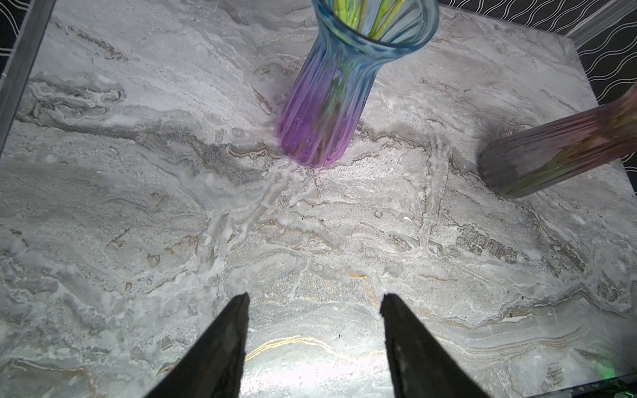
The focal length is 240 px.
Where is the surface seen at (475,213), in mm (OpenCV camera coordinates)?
(270, 21, 409)

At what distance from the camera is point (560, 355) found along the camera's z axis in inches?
15.12

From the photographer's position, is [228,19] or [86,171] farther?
[228,19]

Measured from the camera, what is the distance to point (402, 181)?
38.7 cm

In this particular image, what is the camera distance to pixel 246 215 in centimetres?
31.6

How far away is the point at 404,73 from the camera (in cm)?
44.4

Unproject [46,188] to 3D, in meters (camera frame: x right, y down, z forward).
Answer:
(-0.312, -0.012, 0.268)

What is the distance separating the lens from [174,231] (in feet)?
0.954

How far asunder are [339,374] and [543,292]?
369 millimetres

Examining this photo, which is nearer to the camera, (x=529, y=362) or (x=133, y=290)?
(x=133, y=290)

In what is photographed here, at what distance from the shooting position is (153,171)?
30.0 cm

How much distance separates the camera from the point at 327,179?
14.02 inches

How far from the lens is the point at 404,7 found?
184mm

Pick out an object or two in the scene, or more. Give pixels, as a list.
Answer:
- blue-to-purple glass vase [325,108]

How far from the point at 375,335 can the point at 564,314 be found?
0.344m

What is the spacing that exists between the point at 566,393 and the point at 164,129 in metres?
0.685

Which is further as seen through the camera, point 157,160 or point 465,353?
point 465,353

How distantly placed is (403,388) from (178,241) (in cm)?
28.8
